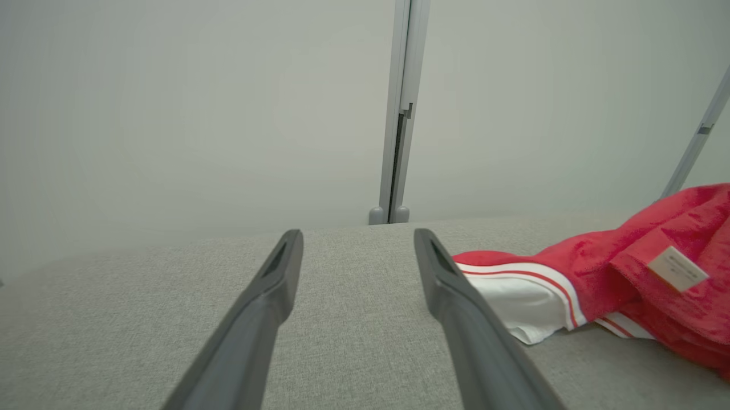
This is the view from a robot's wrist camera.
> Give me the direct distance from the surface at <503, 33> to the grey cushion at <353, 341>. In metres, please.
0.709m
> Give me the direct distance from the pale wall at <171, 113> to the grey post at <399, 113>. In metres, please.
0.487m
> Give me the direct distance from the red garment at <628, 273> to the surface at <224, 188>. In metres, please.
0.696m
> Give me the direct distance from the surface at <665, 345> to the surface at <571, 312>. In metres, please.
0.084m
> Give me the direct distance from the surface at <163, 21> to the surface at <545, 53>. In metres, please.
0.804m
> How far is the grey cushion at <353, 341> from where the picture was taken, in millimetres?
226mm
